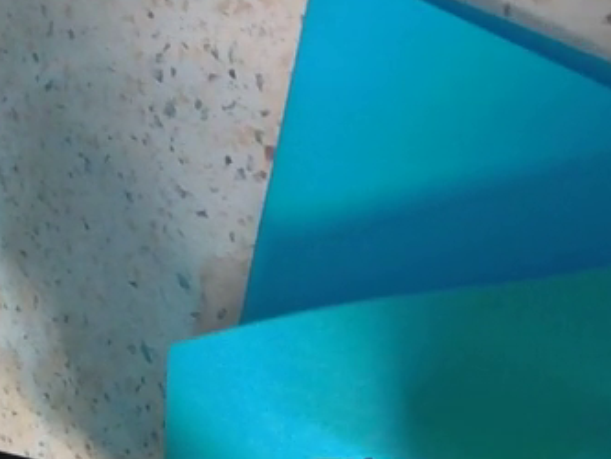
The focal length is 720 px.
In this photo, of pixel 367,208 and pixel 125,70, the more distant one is pixel 125,70.
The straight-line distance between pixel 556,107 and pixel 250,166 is 0.060 meters.
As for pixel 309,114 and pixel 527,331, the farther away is pixel 309,114.
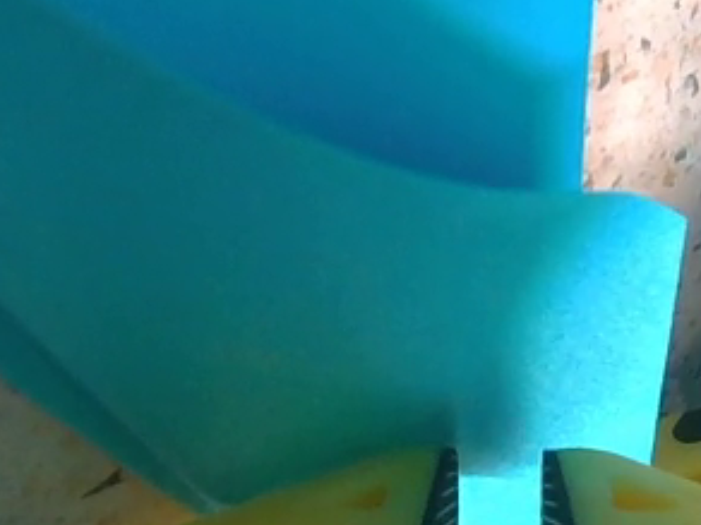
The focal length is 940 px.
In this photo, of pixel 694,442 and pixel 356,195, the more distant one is pixel 694,442.
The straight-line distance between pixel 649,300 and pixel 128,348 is 0.053 meters.
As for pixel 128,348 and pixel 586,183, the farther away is pixel 586,183.
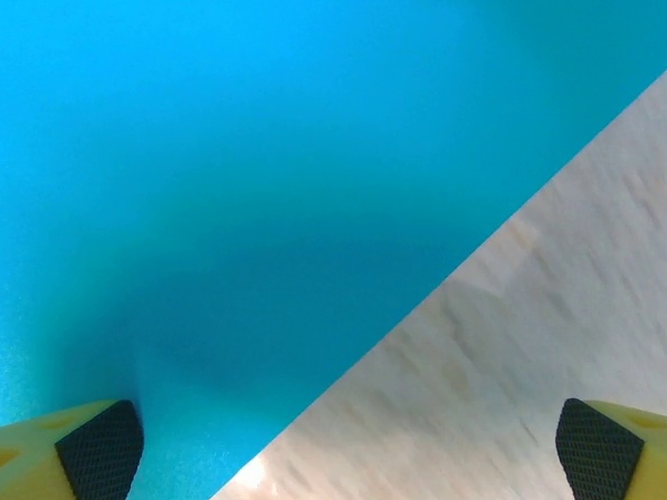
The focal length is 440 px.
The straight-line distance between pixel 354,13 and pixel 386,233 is 0.046 meters.
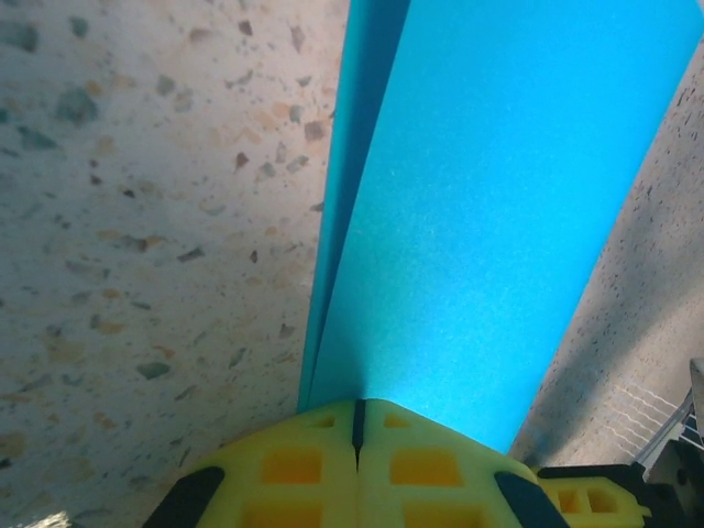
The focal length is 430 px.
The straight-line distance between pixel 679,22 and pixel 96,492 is 0.171 meters.
